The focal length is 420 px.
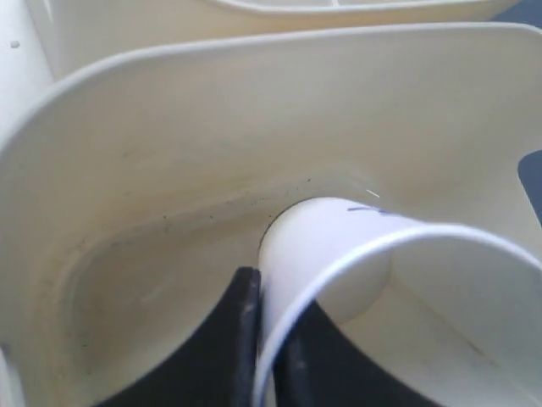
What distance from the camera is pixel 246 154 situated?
19.4 cm

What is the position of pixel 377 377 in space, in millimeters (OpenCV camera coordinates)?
(17, 31, 67)

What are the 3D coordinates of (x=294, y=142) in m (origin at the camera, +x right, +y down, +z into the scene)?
(0.012, -0.022, 0.204)

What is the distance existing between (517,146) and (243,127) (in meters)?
0.158

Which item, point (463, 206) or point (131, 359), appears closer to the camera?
point (131, 359)

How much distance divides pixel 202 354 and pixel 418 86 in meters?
0.163

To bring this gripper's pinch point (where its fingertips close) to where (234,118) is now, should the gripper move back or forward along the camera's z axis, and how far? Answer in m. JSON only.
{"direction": "forward", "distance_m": 0.032}

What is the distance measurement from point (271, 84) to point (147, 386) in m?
0.102

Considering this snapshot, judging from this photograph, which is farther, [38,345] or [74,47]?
[74,47]

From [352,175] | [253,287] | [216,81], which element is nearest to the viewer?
[253,287]

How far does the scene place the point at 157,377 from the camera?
6.6 centimetres

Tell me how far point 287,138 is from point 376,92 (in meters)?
0.044

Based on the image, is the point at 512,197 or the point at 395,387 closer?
the point at 395,387

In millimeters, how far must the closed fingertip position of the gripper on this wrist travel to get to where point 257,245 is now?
125

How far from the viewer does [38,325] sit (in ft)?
0.618

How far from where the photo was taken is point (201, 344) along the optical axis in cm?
7.7

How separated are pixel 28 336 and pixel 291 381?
0.163m

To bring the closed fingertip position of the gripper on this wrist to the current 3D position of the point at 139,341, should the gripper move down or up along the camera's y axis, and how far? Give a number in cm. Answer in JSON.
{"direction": "down", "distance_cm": 4.4}

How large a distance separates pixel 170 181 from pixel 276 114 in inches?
2.26

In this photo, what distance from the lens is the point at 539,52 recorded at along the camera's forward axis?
17.8cm

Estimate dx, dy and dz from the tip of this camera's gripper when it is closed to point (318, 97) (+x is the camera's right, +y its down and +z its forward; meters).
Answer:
(0.020, -0.067, 0.044)

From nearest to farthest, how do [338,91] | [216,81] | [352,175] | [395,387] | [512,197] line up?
[395,387] → [216,81] → [338,91] → [512,197] → [352,175]

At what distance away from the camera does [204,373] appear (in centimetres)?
6.8

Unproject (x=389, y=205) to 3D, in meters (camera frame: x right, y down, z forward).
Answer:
(0.084, 0.013, 0.292)

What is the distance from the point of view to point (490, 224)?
0.253m

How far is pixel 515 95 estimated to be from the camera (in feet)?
0.692

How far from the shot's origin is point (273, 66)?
5.12 inches
